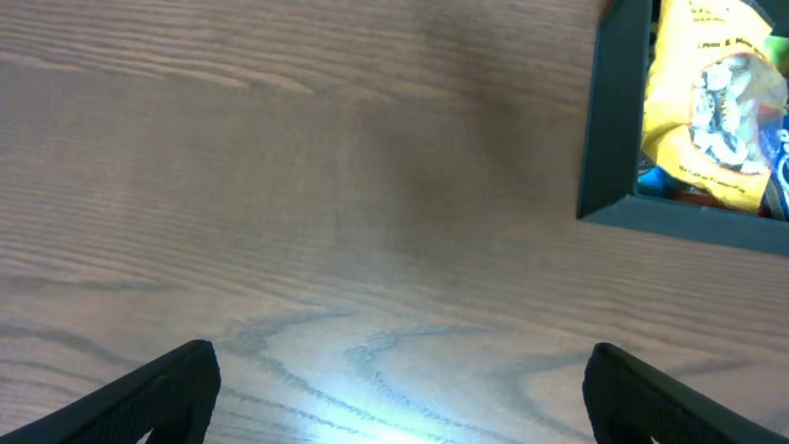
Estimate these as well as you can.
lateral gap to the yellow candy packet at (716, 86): Right 21 centimeters
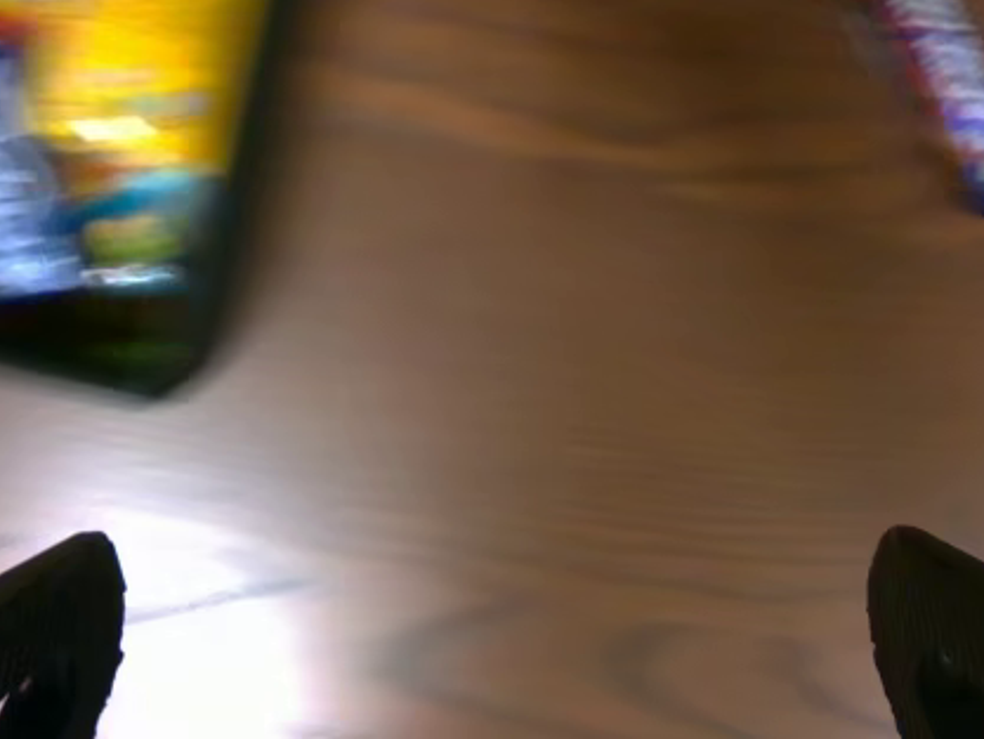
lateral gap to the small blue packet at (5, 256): Left 15 centimeters
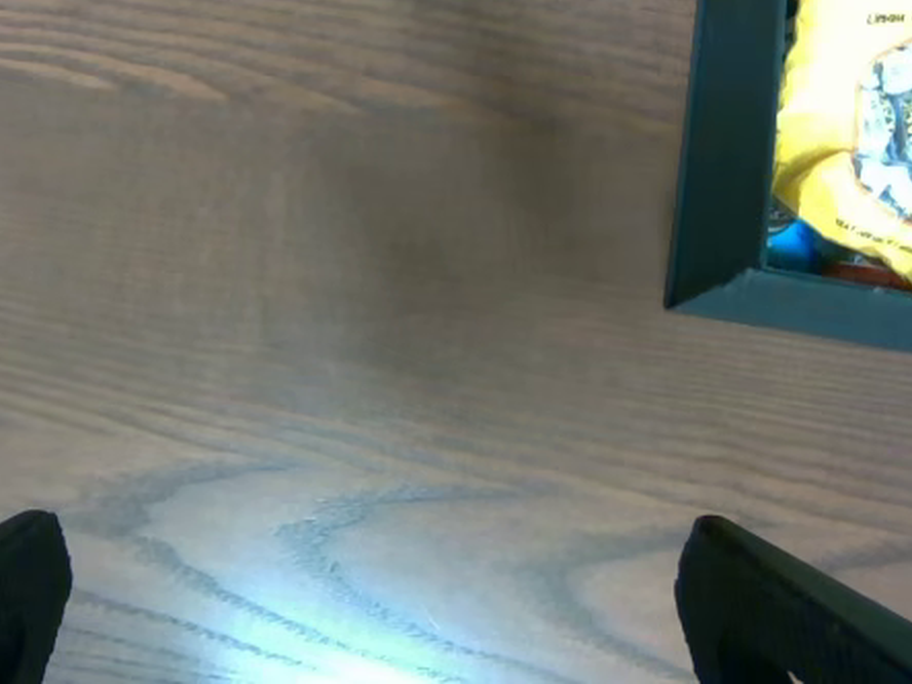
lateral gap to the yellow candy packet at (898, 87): Right 21 centimeters
